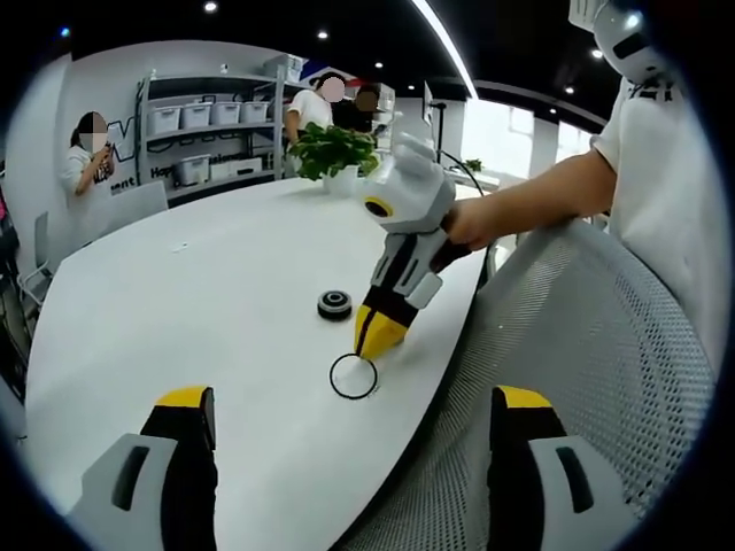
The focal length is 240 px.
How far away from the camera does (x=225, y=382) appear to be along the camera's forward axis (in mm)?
196

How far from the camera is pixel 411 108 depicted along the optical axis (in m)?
4.645

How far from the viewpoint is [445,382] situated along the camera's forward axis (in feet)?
0.779

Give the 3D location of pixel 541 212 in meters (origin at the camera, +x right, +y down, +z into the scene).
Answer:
(0.215, -0.082, 0.228)

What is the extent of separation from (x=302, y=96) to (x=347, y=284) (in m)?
1.784

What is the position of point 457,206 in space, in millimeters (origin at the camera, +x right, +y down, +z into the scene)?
(98, -78, 232)

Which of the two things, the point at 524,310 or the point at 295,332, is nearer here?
the point at 524,310

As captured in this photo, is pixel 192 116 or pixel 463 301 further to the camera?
pixel 192 116

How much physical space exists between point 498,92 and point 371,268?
5.895 meters

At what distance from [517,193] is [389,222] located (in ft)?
0.539

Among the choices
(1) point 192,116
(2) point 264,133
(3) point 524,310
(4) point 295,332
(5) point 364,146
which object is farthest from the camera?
(2) point 264,133

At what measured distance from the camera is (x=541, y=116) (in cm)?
333.0

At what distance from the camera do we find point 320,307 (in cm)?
28.9

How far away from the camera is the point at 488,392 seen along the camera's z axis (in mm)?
186

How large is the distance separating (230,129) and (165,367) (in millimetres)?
2440

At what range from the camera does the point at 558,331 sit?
0.157 m

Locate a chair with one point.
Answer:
(574,346)

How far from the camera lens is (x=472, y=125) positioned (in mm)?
4286
